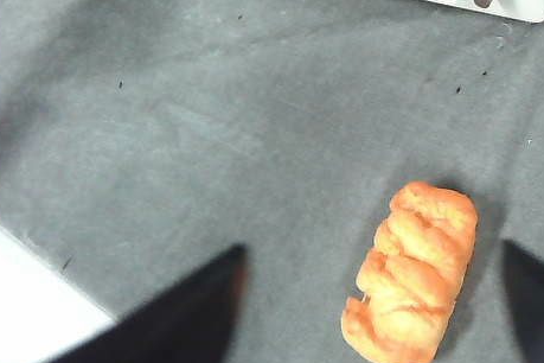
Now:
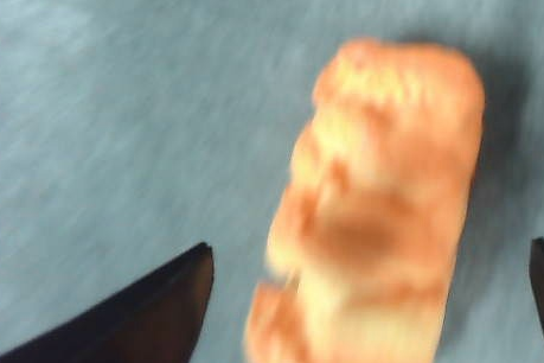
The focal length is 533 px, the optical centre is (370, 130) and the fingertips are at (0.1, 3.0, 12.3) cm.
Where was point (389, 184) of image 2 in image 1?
[424, 254]
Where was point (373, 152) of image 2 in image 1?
[418, 237]
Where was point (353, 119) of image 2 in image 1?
[410, 220]
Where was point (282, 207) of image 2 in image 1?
[367, 259]
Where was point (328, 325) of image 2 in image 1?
[384, 319]
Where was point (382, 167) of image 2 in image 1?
[421, 245]
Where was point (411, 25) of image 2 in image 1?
[445, 176]
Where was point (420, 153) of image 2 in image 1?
[442, 241]
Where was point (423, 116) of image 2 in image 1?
[445, 223]
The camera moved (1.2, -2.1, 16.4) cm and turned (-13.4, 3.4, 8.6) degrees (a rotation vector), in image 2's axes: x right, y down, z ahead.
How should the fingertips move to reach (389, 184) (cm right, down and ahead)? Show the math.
Match in image 1: (424, 254)
Lens distortion: small
Corrected for the turn = (424, 254) rotated by (13.4, -3.4, -8.6) degrees = (399, 121)
Shift in y = 121 - 184 = -63 px
Pixels from centre = 121 - 130 = -9 px
Depth = (focal length * move down - pixels from centre * move ahead) / shift = (533 * (-2.1) - (-9) * 16.4) / (-63) = (-1119.3 - (-147.6)) / (-63) = -971.7 / (-63) = 15.4 cm
Right of the camera = (x - centre x) * depth / focal length = (389 - 370) * 15.4 / 533 = 0.5 cm
Down from the camera = (y - centre y) * depth / focal length = (184 - 130) * 15.4 / 533 = 1.6 cm
From the fingertips = (right, down, depth) - fingertips = (0.5, 1.6, 15.4) - (0.1, 3.0, 12.3) = (0.4, -1.4, 3.1) cm
Between the fingers? no
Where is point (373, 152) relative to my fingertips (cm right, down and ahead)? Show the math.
Match in image 1: (418, 237)
Lens distortion: small
Corrected for the turn = (418, 237) rotated by (13.4, -3.4, -8.6) degrees = (392, 105)
Shift in y = 105 - 152 = -47 px
Pixels from centre = 105 - 130 = -25 px
Depth = (focal length * move down - pixels from centre * move ahead) / shift = (533 * (-2.1) - (-25) * 16.4) / (-47) = (-1119.3 - (-410)) / (-47) = -709.3 / (-47) = 15.1 cm
Right of the camera = (x - centre x) * depth / focal length = (373 - 370) * 15.1 / 533 = 0.1 cm
Down from the camera = (y - centre y) * depth / focal length = (152 - 130) * 15.1 / 533 = 0.6 cm
From the fingertips = (right, down, depth) - fingertips = (0.1, 0.6, 15.1) - (0.1, 3.0, 12.3) = (0.0, -2.4, 2.8) cm
Between the fingers? no
